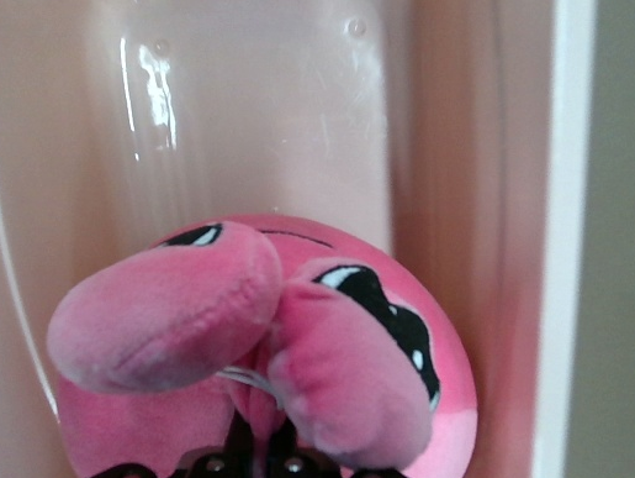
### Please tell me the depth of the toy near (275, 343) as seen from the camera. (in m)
Somewhere near 0.114 m.

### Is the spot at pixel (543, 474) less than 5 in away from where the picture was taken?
No.

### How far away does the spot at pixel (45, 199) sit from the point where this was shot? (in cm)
23.7 cm, roughly.

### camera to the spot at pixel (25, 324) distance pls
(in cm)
I'd say 21.3 cm.

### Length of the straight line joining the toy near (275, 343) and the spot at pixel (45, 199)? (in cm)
Just about 18.4 cm.

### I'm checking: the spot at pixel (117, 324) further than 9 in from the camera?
No.

